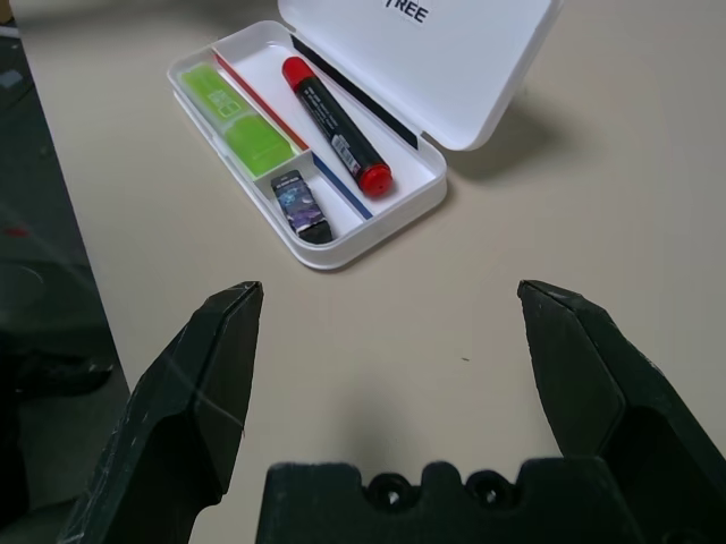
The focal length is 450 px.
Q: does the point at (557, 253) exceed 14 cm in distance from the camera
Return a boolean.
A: true
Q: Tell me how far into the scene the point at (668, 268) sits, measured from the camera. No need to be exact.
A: approximately 19 cm
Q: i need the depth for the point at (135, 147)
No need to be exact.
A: approximately 28 cm
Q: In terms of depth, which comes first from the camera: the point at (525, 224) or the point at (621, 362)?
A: the point at (621, 362)
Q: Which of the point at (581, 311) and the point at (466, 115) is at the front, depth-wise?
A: the point at (581, 311)
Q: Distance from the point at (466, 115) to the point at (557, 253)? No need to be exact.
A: approximately 8 cm
